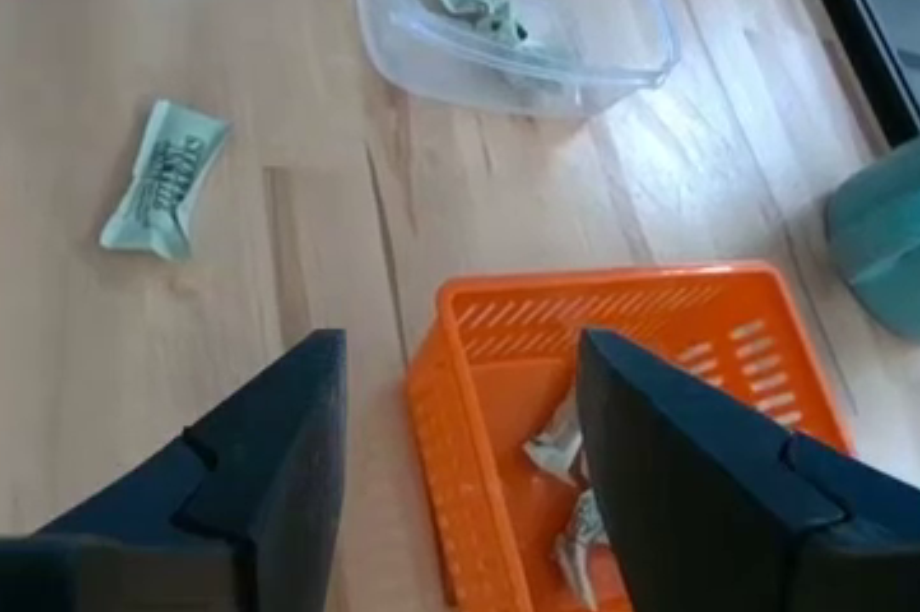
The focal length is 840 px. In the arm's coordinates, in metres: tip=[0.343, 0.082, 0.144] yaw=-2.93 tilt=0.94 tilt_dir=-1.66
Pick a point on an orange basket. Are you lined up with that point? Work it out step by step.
Orange basket: pixel (709, 314)
Going straight down, the gripper lands at: (230, 556)
Gap right in the picture ≈ 0.173 m
Gap up in the picture ≈ 0.096 m
Picture right, in the arm's axes = (cos(yaw), sin(yaw)) = (cos(-2.93), sin(-2.93)) = (-0.978, -0.210)
Picture up, in the arm's axes = (-sin(yaw), cos(yaw)) = (0.210, -0.978)
Move = gap right * picture right + gap up * picture up = 0.173 * (-0.978, -0.210) + 0.096 * (0.210, -0.978) = (-0.149, -0.130) m
Target = tip + move = (0.343, 0.082) + (-0.149, -0.130) = (0.194, -0.048) m
Distance to move = sqrt((-0.149)^2 + (-0.130)^2) = 0.198 m
Lined up (within 0.02 m)? 0.198 >= 0.02, so no
